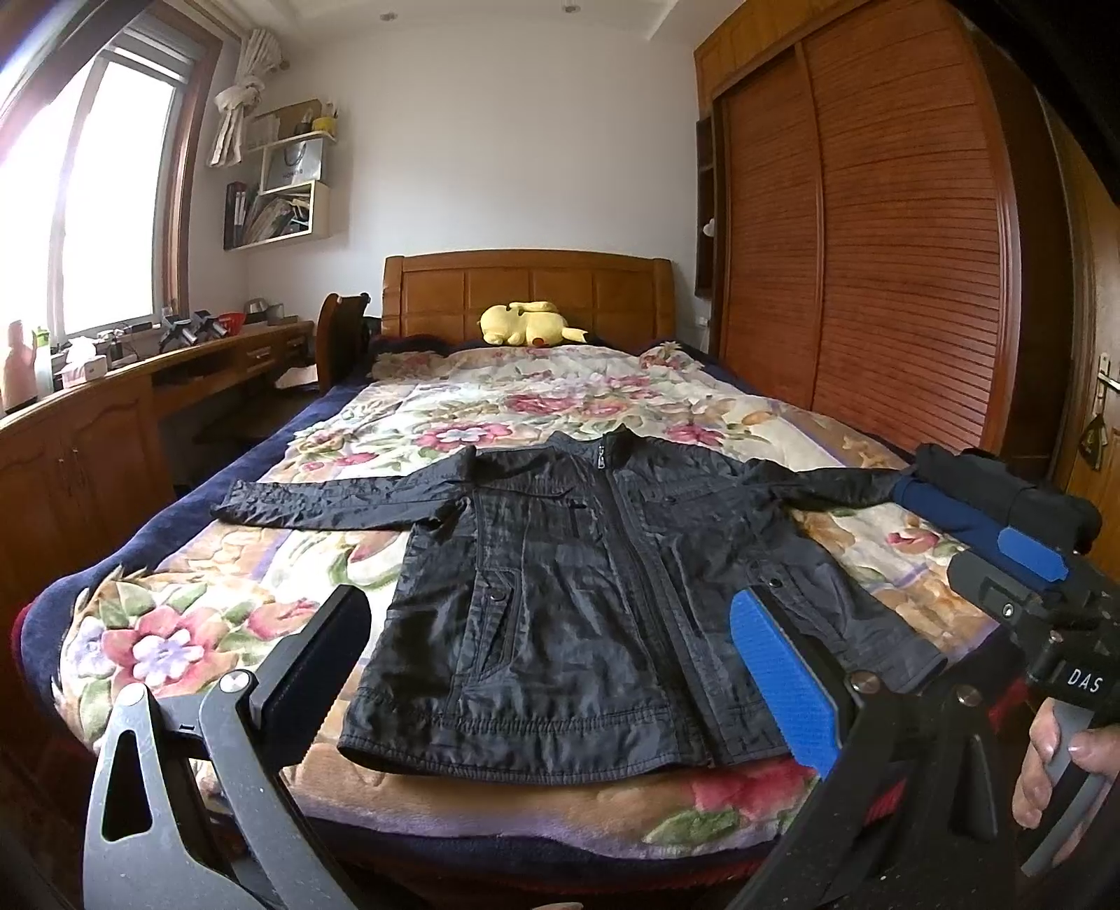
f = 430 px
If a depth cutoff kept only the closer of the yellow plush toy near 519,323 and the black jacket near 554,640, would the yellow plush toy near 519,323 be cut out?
yes
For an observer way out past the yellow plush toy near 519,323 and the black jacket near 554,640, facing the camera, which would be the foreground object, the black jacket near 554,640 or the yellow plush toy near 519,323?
the yellow plush toy
